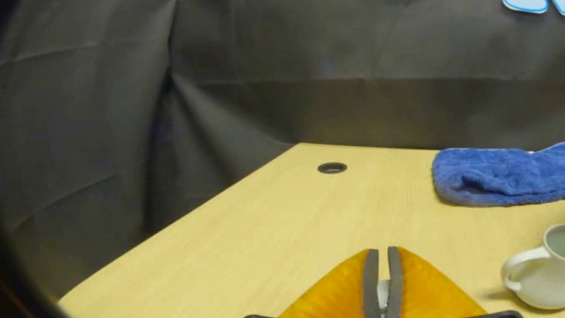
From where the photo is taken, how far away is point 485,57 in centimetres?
40.0

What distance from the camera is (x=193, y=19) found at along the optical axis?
2.088 feet

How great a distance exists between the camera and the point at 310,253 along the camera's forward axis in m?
0.283

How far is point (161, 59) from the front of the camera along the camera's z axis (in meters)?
0.666

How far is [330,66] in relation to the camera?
0.563 meters

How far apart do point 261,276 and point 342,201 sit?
0.647 feet

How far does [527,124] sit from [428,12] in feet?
1.235

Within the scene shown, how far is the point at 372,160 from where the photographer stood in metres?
0.544

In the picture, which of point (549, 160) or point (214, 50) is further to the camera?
point (214, 50)

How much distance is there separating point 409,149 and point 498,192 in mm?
291

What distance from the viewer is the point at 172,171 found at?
0.818m

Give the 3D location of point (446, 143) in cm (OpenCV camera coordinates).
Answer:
(36.9, -3.6, 51.8)

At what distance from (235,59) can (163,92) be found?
0.835 feet

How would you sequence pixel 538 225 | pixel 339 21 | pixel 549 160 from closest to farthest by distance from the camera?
pixel 538 225, pixel 549 160, pixel 339 21

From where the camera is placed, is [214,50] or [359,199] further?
[214,50]

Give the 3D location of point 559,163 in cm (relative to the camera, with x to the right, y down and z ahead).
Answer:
(45.4, 2.7, 26.5)

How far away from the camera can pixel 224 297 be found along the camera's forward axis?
22.4cm

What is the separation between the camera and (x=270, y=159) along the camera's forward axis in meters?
0.743

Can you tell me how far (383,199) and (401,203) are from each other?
0.031 m

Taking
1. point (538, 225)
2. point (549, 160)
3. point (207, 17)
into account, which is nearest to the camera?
point (538, 225)

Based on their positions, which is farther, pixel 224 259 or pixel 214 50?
pixel 214 50

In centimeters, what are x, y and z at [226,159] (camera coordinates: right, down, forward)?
(-16.8, 0.5, 77.4)

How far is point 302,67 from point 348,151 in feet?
0.824
